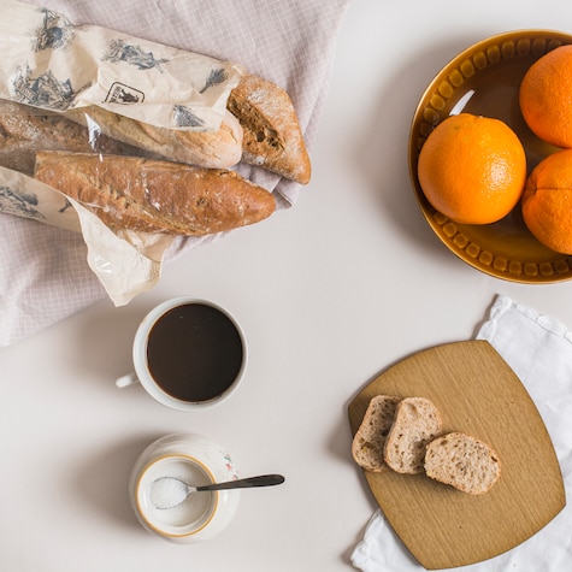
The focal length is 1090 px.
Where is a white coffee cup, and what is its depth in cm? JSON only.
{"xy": [188, 354], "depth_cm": 81.0}
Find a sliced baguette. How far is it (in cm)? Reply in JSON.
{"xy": [155, 193], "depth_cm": 78.8}
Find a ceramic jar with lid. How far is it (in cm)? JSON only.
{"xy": [193, 472], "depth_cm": 80.7}
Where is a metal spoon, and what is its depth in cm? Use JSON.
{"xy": [182, 490], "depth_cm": 80.6}
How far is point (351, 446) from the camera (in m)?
0.851
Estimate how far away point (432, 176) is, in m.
0.783
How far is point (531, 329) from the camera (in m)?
0.850
